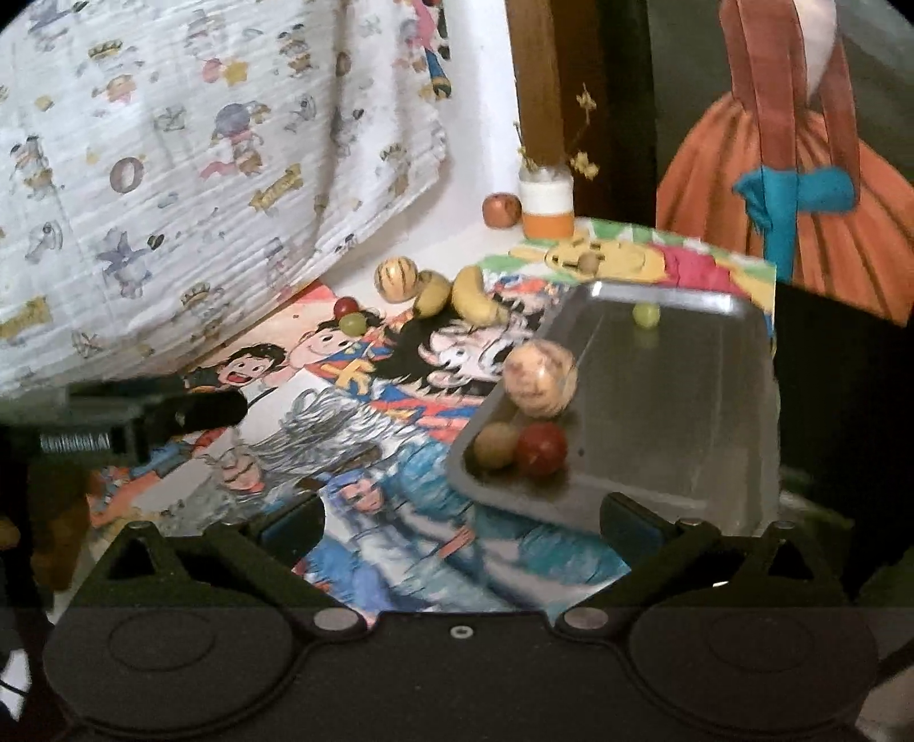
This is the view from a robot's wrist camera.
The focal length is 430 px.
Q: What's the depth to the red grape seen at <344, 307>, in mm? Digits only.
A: 454
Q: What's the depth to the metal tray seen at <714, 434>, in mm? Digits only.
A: 254
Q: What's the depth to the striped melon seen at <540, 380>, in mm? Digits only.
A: 274
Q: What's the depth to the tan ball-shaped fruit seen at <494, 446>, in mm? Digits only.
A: 263
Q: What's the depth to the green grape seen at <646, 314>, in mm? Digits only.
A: 363
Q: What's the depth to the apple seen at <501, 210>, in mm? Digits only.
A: 654
